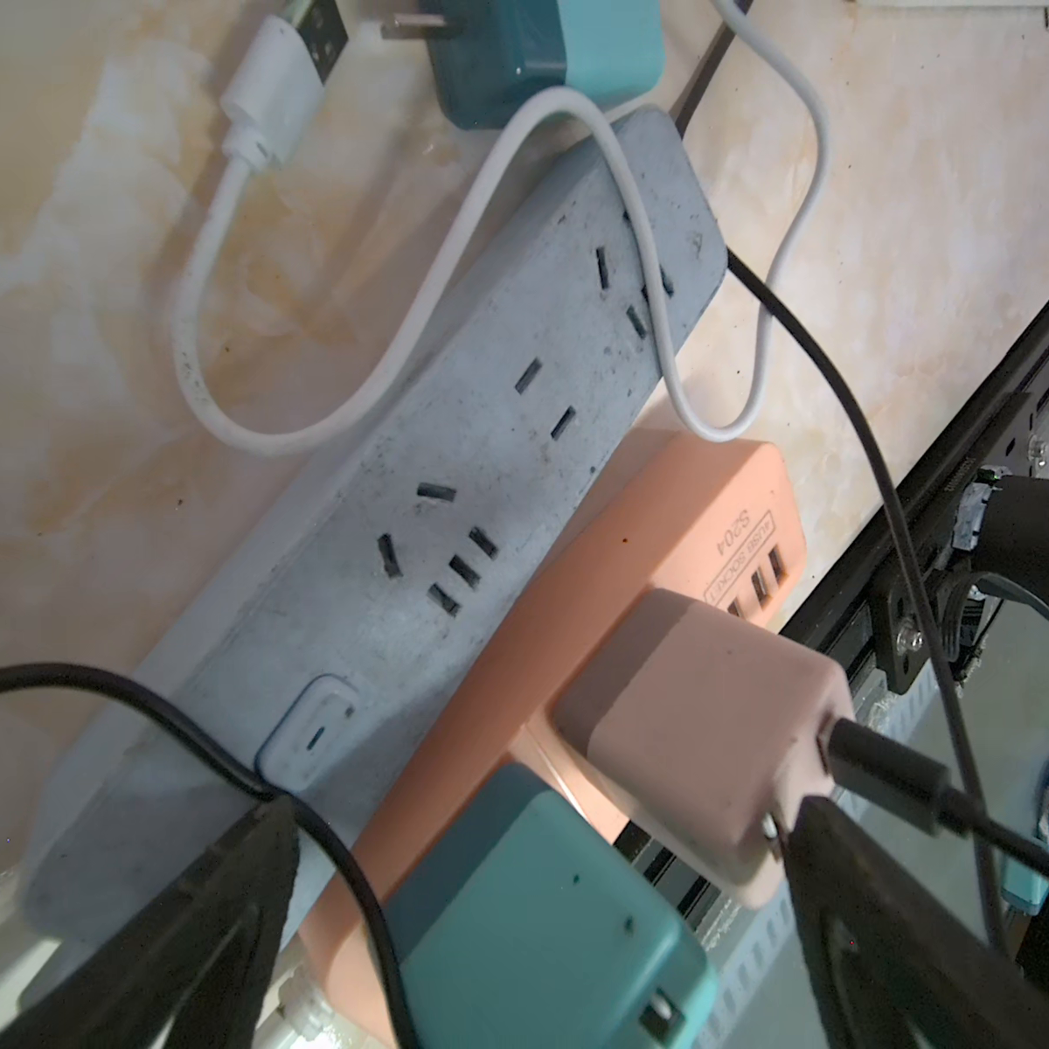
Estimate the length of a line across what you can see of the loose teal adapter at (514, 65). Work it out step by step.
Physical span ≈ 4.9 cm
Edge pixels: (431, 65), (663, 65)
Span in the image = 663 - 431 = 232 px
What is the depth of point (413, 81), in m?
0.119
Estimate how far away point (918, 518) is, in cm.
30.4
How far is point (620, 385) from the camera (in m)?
0.130
